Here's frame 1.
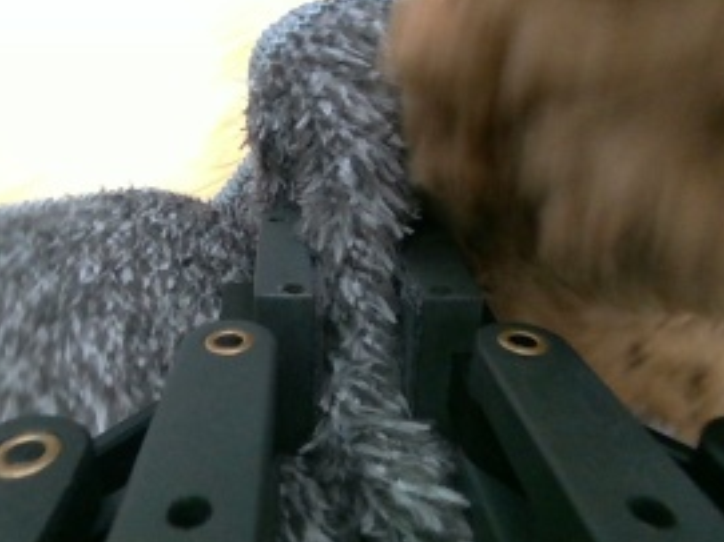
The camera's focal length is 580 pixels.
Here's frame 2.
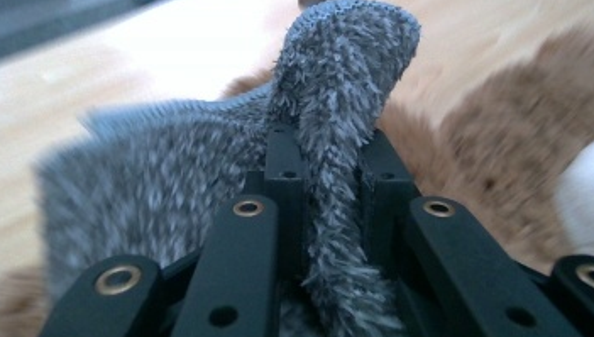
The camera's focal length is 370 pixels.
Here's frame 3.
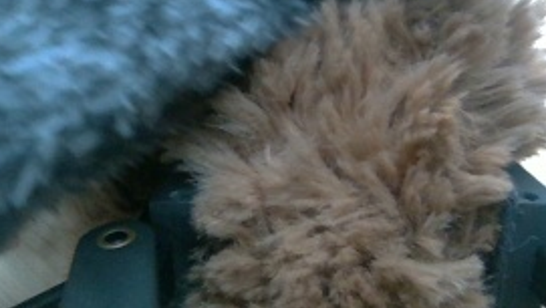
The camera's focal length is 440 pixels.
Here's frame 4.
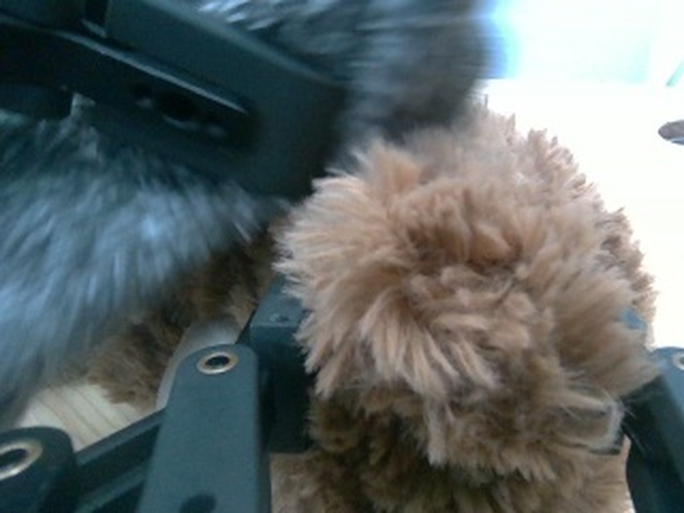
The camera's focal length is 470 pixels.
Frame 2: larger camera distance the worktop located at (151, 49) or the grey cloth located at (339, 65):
the worktop
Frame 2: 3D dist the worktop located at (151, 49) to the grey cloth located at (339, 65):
275 mm
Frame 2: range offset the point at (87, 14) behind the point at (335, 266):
1306 mm
